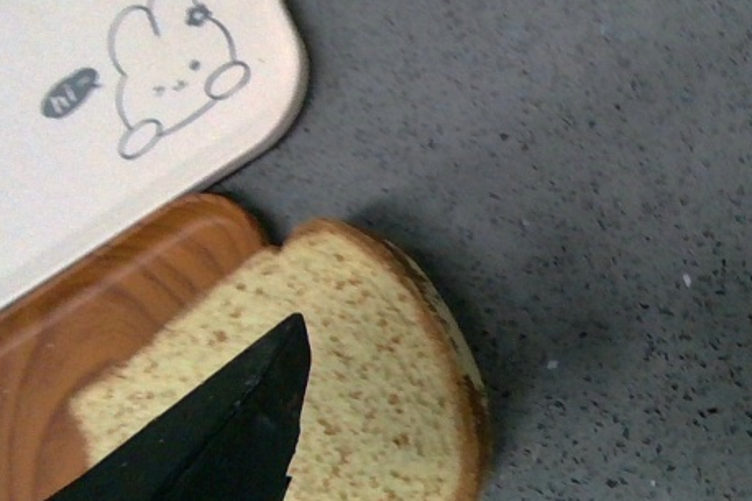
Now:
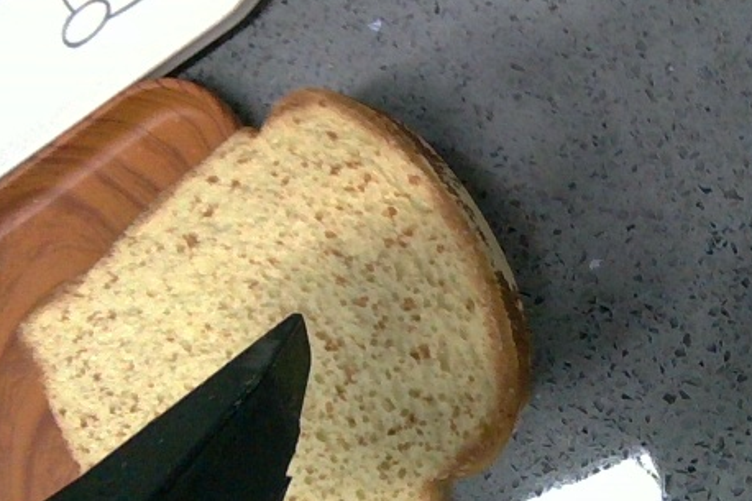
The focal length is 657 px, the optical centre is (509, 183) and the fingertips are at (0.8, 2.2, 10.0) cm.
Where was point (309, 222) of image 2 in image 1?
[317, 327]
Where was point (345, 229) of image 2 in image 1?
[346, 334]
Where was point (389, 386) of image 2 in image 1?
[375, 467]
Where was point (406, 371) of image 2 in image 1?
[389, 455]
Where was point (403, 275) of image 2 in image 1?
[390, 375]
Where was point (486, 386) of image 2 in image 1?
[452, 470]
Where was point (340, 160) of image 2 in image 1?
[344, 278]
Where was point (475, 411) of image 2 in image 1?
[442, 490]
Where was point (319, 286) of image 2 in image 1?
[322, 381]
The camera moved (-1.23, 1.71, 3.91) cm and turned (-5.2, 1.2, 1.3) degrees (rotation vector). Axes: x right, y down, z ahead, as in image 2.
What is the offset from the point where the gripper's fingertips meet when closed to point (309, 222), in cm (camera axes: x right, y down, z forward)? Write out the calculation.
Match in image 1: (317, 327)
Lens distortion: small
With the camera's turn undone = (317, 327) rotated by (5.2, -1.2, -1.3) degrees = (308, 271)
Disparity in y = 271 − 222 = 49 px
Pixels from centre = 271 − 183 = 88 px
Depth = (focal length × move down − pixels from centre × move ahead) / disparity = (657 × 1.71 − 88 × 3.91) / 49 = (1123.47 − 344.08) / 49 = 779.39 / 49 = 15.9 cm
Right of the camera = (x − centre x) × depth / focal length = (309 − 509) × 15.9 / 657 = -4.8 cm
Down from the camera = (y − centre y) × depth / focal length = (222 − 183) × 15.9 / 657 = 0.9 cm
Offset = (right, down, depth) − fingertips = (-4.8, 0.9, 15.9) − (0.8, 2.2, 10.0) = (-5.6, -1.3, 5.9) cm
Between the fingers? no
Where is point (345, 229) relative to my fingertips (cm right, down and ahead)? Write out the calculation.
Match in image 1: (346, 334)
Lens distortion: small
With the camera's turn undone = (346, 334) rotated by (5.2, -1.2, -1.3) degrees = (337, 277)
Disparity in y = 277 − 229 = 48 px
Pixels from centre = 277 − 183 = 94 px
Depth = (focal length × move down − pixels from centre × move ahead) / disparity = (657 × 1.71 − 94 × 3.91) / 48 = (1123.47 − 367.54) / 48 = 755.93 / 48 = 15.7 cm
Right of the camera = (x − centre x) × depth / focal length = (345 − 509) × 15.7 / 657 = -3.9 cm
Down from the camera = (y − centre y) × depth / focal length = (229 − 183) × 15.7 / 657 = 1.1 cm
Offset = (right, down, depth) − fingertips = (-3.9, 1.1, 15.7) − (0.8, 2.2, 10.0) = (-4.7, -1.1, 5.7) cm
Between the fingers? no
